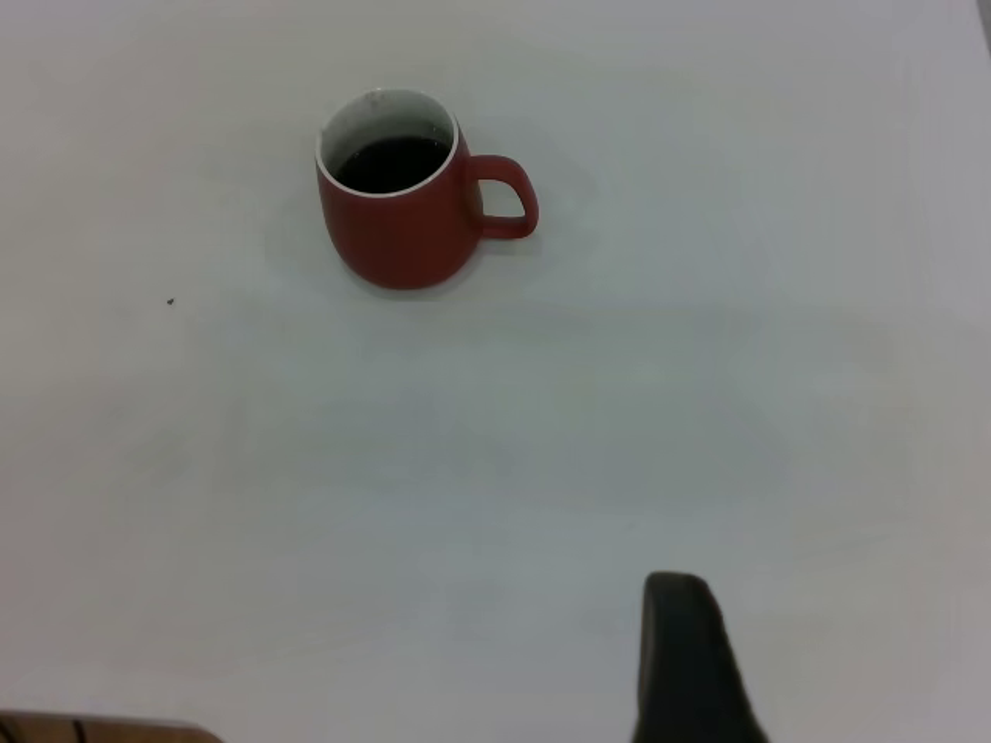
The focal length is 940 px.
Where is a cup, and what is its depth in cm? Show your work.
Pixel: (404, 194)
Opposite edges: (367, 92), (461, 267)
Size in pixels = √((461 − 367)² + (267 − 92)²) = 199 px
Physical size ≈ 11.2 cm
Distance = focal length × physical size / size in pixels = 940 × 11.2 / 199 = 52.9 cm
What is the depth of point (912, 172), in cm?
59.9
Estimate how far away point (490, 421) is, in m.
0.53
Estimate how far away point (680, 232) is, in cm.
58.3
